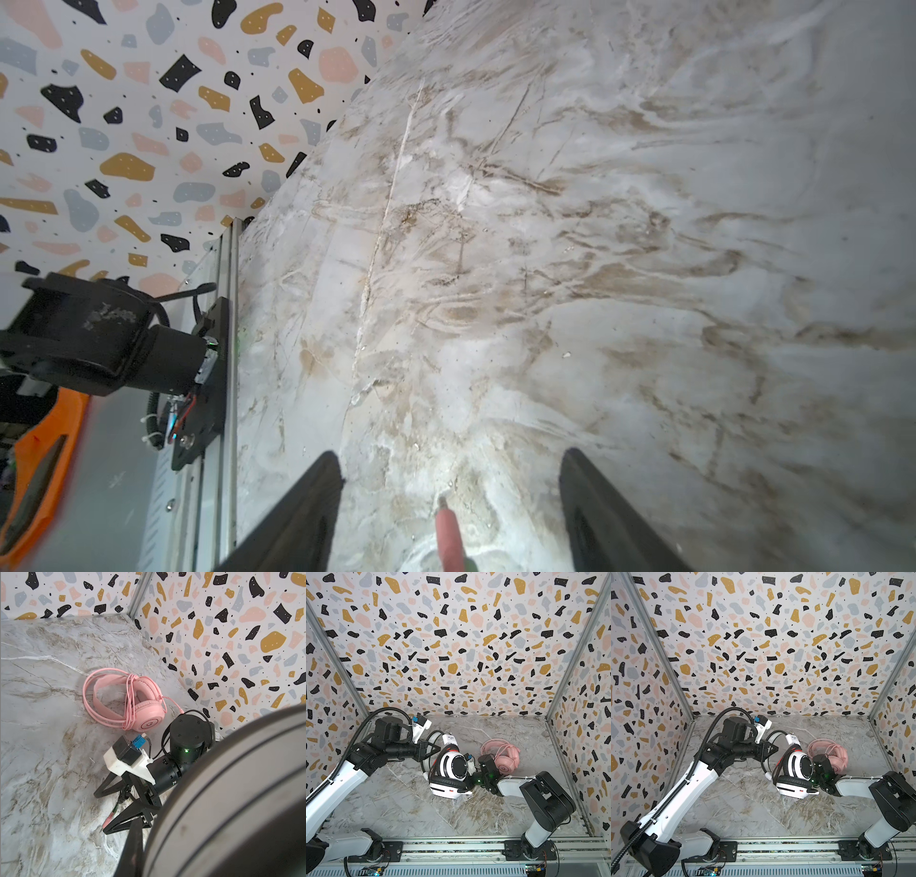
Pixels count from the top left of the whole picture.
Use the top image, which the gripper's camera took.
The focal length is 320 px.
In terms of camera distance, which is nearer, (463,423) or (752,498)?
(752,498)

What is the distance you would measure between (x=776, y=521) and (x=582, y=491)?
0.267 ft

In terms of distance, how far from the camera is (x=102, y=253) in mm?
540

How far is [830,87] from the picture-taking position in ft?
0.488

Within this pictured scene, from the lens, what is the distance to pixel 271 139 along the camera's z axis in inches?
21.91

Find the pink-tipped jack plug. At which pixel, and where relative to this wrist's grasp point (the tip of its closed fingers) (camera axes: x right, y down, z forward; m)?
[449, 529], offset (0.000, 0.059, 0.058)

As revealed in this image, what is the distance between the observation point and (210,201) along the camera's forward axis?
56.8 cm

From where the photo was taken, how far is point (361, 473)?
0.661 feet

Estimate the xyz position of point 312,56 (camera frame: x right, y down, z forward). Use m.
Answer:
(-0.225, -0.344, 0.523)

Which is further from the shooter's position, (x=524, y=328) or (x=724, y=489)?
(x=524, y=328)

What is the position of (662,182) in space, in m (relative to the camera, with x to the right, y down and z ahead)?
(0.115, -0.051, 0.174)

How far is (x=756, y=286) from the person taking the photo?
0.436 ft

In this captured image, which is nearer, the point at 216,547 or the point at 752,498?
the point at 752,498

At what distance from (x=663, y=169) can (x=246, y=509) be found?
0.360 m

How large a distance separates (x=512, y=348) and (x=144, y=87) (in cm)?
62.4

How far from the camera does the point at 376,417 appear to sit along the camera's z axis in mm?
214

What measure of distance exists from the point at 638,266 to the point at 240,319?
0.430m

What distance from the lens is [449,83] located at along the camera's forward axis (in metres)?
0.358
